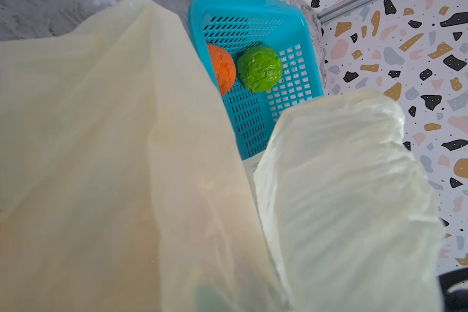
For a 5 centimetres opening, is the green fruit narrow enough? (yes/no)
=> no
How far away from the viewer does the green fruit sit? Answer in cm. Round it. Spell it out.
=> thirty-seven centimetres
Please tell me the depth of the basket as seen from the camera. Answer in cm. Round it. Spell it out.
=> twenty-eight centimetres
